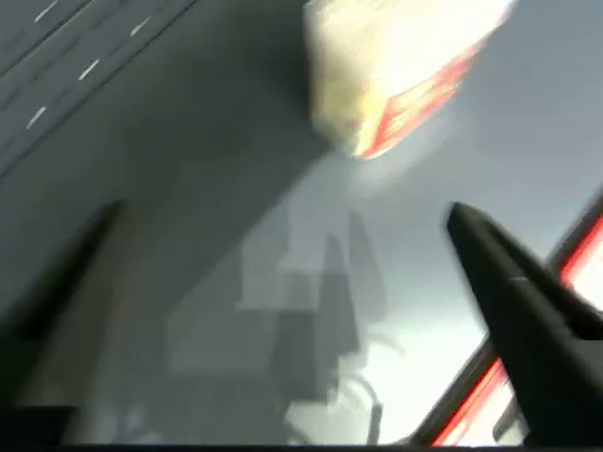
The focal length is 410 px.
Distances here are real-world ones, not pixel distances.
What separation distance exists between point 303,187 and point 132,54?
0.594 ft

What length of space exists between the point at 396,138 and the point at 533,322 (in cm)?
17.1

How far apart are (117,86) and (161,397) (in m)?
0.23

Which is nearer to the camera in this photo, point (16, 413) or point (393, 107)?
point (16, 413)

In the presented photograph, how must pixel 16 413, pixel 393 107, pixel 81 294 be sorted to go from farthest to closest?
1. pixel 393 107
2. pixel 81 294
3. pixel 16 413

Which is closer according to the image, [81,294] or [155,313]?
[81,294]

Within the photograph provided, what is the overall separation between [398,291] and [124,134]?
21.3 cm

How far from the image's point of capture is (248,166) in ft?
0.86

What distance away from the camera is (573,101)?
0.845 ft

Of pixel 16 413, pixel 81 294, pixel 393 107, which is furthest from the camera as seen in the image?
pixel 393 107

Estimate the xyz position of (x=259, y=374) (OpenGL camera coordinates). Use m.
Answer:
(-0.023, -0.079, -0.218)

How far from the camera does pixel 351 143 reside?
0.789ft

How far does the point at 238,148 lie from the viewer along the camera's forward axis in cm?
26.9

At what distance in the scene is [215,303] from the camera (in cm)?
23.4

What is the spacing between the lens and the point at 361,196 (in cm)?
24.7

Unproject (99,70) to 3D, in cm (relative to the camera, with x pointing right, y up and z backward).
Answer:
(-15.3, 11.8, -30.3)

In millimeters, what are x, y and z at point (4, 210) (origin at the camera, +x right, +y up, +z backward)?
(-213, 11, -278)

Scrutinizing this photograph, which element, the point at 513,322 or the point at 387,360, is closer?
the point at 513,322

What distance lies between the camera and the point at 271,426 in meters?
0.21

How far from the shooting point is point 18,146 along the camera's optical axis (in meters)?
0.29

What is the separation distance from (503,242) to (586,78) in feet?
0.70

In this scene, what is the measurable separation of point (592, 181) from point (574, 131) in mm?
31

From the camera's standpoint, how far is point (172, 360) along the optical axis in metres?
0.22
